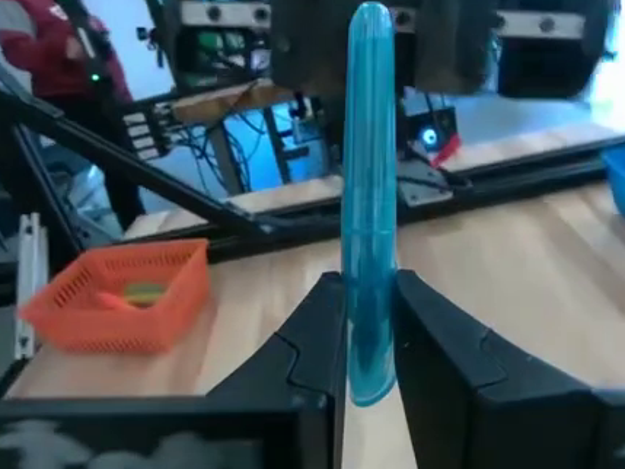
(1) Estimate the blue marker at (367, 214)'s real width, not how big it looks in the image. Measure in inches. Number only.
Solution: 0.4
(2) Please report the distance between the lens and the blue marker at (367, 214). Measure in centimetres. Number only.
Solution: 10.1
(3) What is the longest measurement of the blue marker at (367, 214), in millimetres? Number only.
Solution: 89
